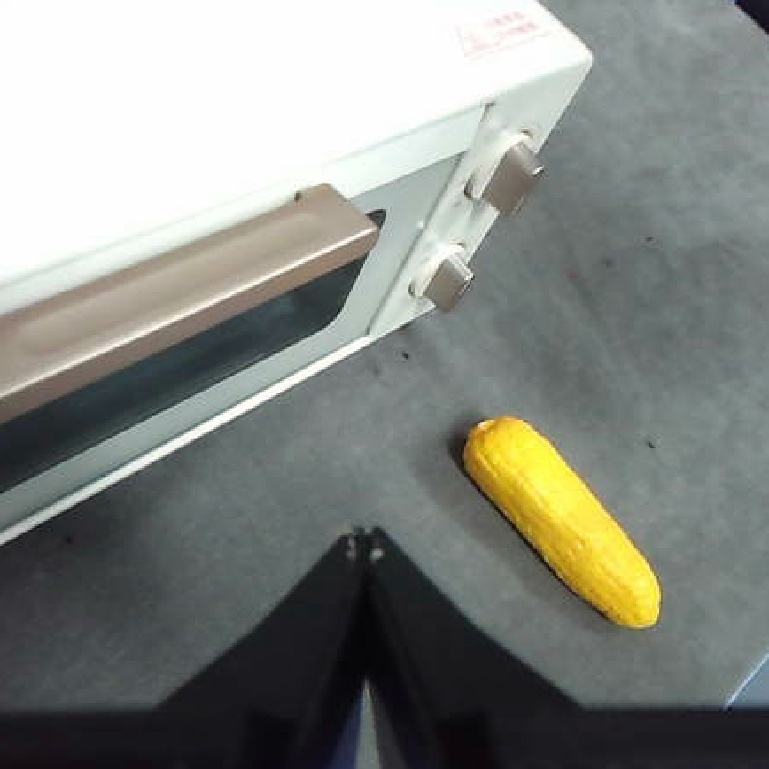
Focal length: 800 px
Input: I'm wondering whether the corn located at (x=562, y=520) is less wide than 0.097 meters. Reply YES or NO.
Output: YES
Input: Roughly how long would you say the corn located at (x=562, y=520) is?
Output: 0.141 meters
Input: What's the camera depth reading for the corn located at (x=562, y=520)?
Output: 0.429 meters
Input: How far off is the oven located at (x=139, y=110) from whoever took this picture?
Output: 0.248 meters
